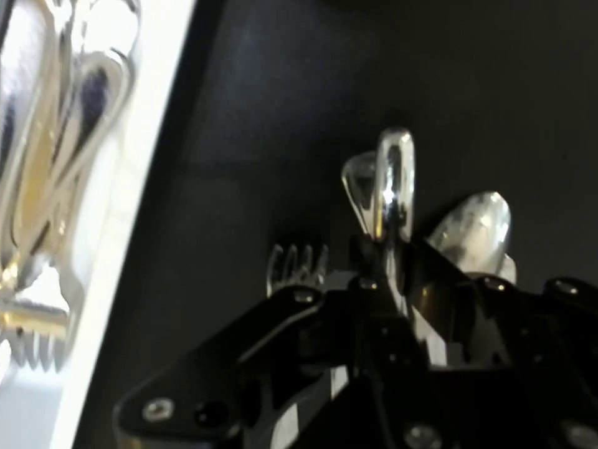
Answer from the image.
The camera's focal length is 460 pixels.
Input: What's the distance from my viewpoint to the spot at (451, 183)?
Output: 0.203 metres
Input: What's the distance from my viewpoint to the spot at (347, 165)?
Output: 0.192 metres
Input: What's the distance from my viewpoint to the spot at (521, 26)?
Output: 0.173 metres
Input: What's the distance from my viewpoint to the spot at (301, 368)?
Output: 0.122 metres
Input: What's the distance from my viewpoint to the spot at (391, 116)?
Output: 0.186 metres
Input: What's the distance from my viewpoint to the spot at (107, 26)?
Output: 0.157 metres
